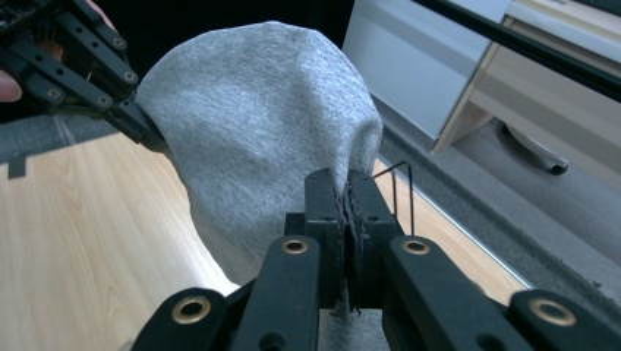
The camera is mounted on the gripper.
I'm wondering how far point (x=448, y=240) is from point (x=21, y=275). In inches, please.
About 22.7 inches.

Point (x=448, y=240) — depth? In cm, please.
About 50.1 centimeters.

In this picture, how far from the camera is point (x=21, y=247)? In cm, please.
About 39.8 centimeters.

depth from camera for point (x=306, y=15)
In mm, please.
About 1426 millimeters.

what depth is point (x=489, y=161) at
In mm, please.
About 1602 millimeters.

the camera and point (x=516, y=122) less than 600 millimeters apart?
No.

